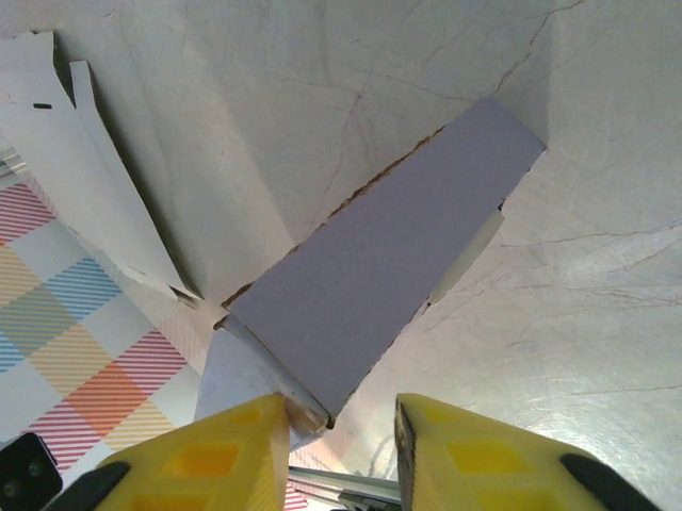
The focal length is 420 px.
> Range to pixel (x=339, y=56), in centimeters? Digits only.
18.6
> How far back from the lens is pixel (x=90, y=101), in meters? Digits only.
0.335
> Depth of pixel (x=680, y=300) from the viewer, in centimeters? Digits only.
15.7
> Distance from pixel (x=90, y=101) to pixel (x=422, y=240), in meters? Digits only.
0.338
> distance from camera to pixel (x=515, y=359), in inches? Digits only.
9.0
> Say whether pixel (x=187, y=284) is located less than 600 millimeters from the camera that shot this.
yes
